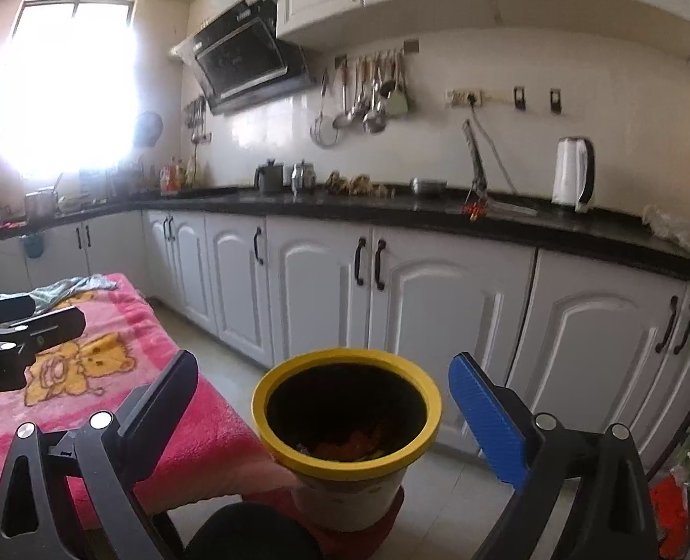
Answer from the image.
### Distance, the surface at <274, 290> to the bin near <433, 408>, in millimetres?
It comes to 751mm.

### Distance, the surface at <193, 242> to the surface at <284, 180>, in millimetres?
It comes to 602mm.

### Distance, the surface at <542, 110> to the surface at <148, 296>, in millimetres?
It comes to 2371mm.

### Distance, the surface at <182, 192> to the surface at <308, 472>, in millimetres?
It comes to 1584mm.

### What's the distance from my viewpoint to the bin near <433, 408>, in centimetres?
About 40.0cm from the camera.

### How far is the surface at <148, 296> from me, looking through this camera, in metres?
About 1.784m from the camera.

